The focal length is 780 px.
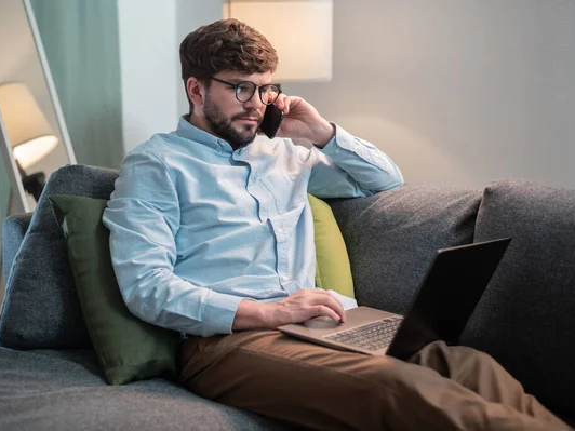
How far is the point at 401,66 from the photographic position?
10.2 ft

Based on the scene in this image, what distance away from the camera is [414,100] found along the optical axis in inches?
122

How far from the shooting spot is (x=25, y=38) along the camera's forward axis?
9.16ft

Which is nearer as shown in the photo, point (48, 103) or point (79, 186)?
point (79, 186)

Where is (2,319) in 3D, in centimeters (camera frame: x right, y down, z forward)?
(-64, 23, 175)

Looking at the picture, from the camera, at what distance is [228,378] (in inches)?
60.4

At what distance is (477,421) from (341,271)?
30.5 inches

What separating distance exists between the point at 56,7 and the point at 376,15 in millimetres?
1447

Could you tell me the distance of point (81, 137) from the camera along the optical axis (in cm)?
346

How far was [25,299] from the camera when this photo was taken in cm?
174

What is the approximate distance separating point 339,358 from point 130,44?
7.72 ft

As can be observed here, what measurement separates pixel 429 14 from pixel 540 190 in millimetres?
1545

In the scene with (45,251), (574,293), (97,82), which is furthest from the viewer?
(97,82)

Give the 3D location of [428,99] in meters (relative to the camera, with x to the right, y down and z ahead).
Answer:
(0.56, -0.46, 3.07)

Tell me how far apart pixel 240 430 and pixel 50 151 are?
5.64ft

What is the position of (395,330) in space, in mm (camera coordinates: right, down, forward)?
(222, 236, 1604)

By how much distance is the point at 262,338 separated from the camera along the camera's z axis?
1542 millimetres

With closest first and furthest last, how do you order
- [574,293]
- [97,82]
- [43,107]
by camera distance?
[574,293] < [43,107] < [97,82]

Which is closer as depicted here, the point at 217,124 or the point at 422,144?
the point at 217,124

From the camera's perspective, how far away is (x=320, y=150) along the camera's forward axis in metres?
2.06

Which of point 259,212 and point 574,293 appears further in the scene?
point 259,212

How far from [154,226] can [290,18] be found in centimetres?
124

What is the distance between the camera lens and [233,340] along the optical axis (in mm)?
1563
